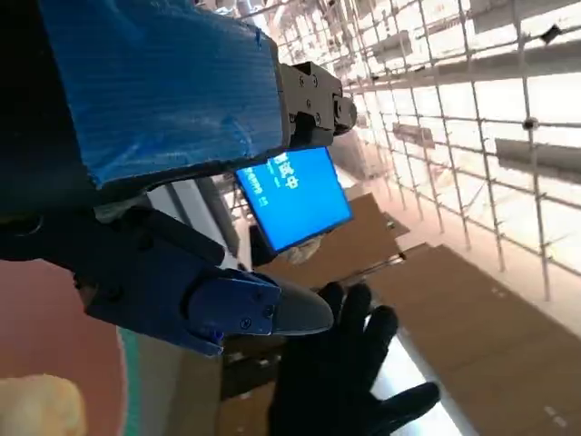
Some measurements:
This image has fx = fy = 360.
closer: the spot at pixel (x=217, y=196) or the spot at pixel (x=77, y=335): The spot at pixel (x=77, y=335).
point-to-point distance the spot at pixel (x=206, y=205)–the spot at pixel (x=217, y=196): 131 millimeters.
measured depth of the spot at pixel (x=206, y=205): 1163 millimeters.
